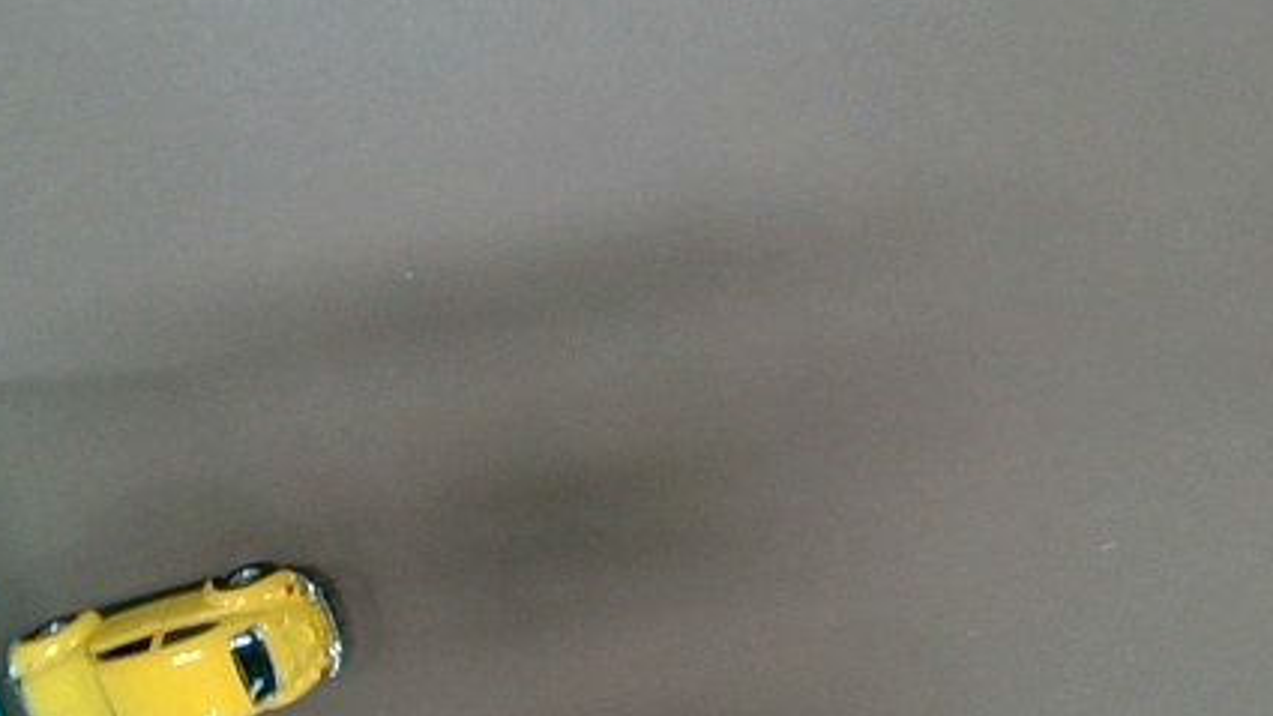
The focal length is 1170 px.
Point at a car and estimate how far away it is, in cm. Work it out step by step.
Position in the image: (181, 669)
Edges: (21, 709), (336, 624)
Size in the image = √((336 - 21)² + (709 - 624)²) = 326 px
Real size ≈ 10.9 cm
Distance from the camera = focal length × real size / size in the image = 1170 × 10.9 / 326 = 39.1 cm
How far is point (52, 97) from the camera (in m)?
0.35
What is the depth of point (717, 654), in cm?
42.1
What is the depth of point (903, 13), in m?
0.36
